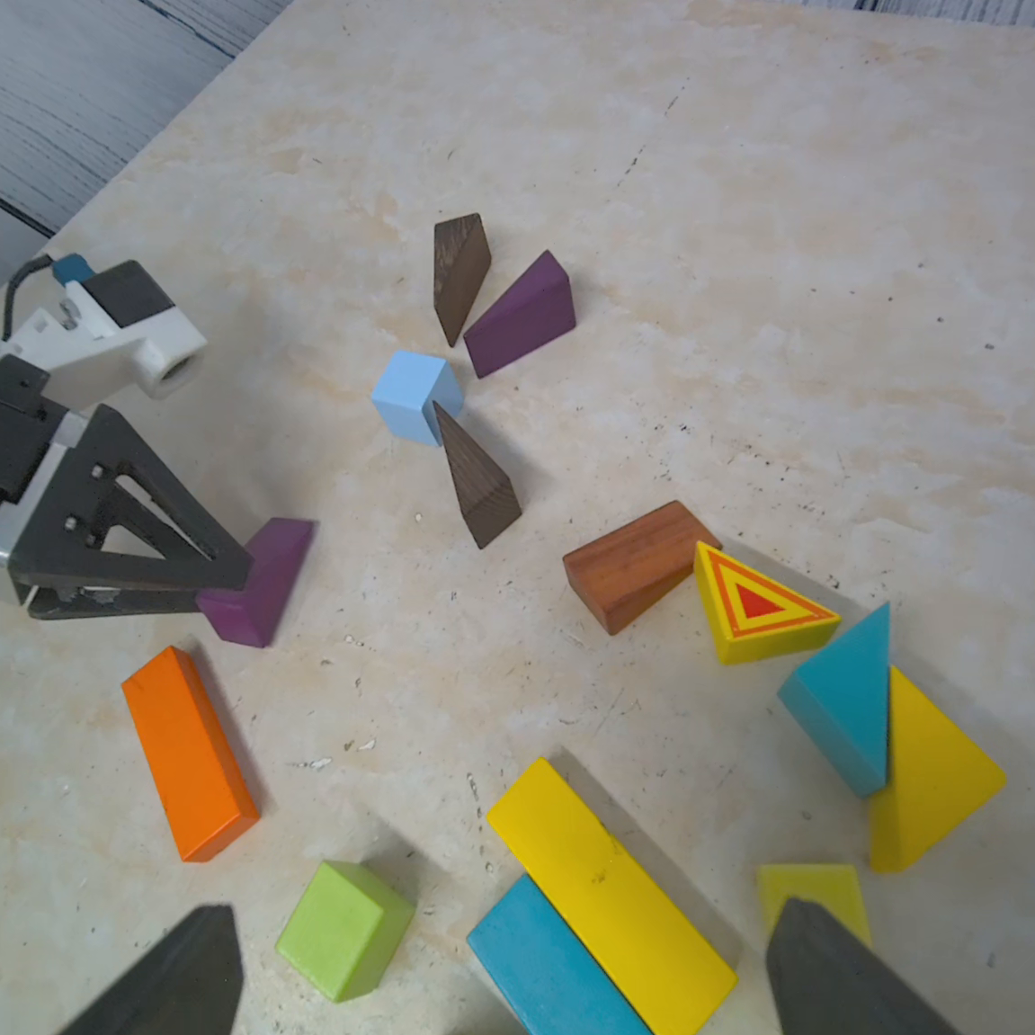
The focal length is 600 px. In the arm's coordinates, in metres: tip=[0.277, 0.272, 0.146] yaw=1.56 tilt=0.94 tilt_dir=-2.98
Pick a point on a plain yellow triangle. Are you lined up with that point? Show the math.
Plain yellow triangle: at (944, 777)
Spot straight below the gripper: (595, 906)
Gap right in the picture ≈ 0.106 m
Gap up in the picture ≈ 0.032 m
Picture right, in the arm's axes = (cos(yaw), sin(yaw)) = (cos(1.56), sin(1.56)) = (0.011, 1.000)
Picture up, in the arm's axes = (-sin(yaw), cos(yaw)) = (-1.000, 0.011)
Move = gap right × picture right + gap up × picture up = 0.106 × (0.011, 1.000) + 0.032 × (-1.000, 0.011) = (-0.031, 0.106) m
Target = tip + move = (0.277, 0.272) + (-0.031, 0.106) = (0.246, 0.378) m
Length of the move = √((-0.031)² + 0.106²) = 0.110 m
Lined up (within 0.02 m)? 0.110 ≥ 0.02, so no
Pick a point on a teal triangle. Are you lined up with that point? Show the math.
Teal triangle: at (836, 691)
Spot straight below the gripper: (595, 906)
Gap right in the picture ≈ 0.081 m
Gap up in the picture ≈ 0.058 m
Picture right, in the arm's axes = (cos(yaw), sin(yaw)) = (cos(1.56), sin(1.56)) = (0.011, 1.000)
Picture up, in the arm's axes = (-sin(yaw), cos(yaw)) = (-1.000, 0.011)
Move = gap right × picture right + gap up × picture up = 0.081 × (0.011, 1.000) + 0.058 × (-1.000, 0.011) = (-0.057, 0.082) m
Target = tip + move = (0.277, 0.272) + (-0.057, 0.082) = (0.220, 0.354) m
Length of the move = √((-0.057)² + 0.082²) = 0.100 m
Lined up (within 0.02 m)? 0.100 ≥ 0.02, so no
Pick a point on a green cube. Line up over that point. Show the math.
Green cube: at (351, 919)
Spot straight below the gripper: (595, 906)
Gap right in the picture ≈ -0.079 m
Gap up in the picture ≈ -0.005 m
Picture right, in the arm's axes = (cos(yaw), sin(yaw)) = (cos(1.56), sin(1.56)) = (0.011, 1.000)
Picture up, in the arm's axes = (-sin(yaw), cos(yaw)) = (-1.000, 0.011)
Move = gap right × picture right + gap up × picture up = -0.079 × (0.011, 1.000) + (-0.005) × (-1.000, 0.011) = (0.004, -0.079) m
Target = tip + move = (0.277, 0.272) + (0.004, -0.079) = (0.281, 0.193) m
Length of the move = √(0.004² + (-0.079)²) = 0.079 m
Already lined up (within 0.02 m)? 0.079 ≥ 0.02, so no
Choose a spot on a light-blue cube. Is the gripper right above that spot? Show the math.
Light-blue cube: at (416, 379)
Spot straight below the gripper: (595, 906)
Gap right in the picture ≈ -0.071 m
Gap up in the picture ≈ 0.206 m
Picture right, in the arm's axes = (cos(yaw), sin(yaw)) = (cos(1.56), sin(1.56)) = (0.011, 1.000)
Picture up, in the arm's axes = (-sin(yaw), cos(yaw)) = (-1.000, 0.011)
Move = gap right × picture right + gap up × picture up = -0.071 × (0.011, 1.000) + 0.206 × (-1.000, 0.011) = (-0.207, -0.069) m
Target = tip + move = (0.277, 0.272) + (-0.207, -0.069) = (0.070, 0.203) m
Length of the move = √((-0.207)² + (-0.069)²) = 0.218 m
Lined up (within 0.02 m)? 0.218 ≥ 0.02, so no
